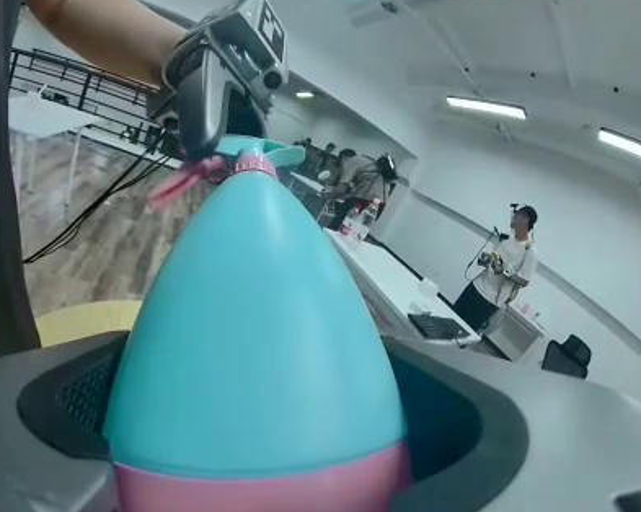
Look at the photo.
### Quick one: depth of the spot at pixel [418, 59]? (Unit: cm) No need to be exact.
Roughly 423 cm.

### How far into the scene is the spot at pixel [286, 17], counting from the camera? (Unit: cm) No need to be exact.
Roughly 318 cm.

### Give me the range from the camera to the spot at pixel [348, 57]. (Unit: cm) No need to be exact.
Roughly 412 cm.

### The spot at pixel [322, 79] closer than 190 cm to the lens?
No.

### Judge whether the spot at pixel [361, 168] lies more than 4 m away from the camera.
No.

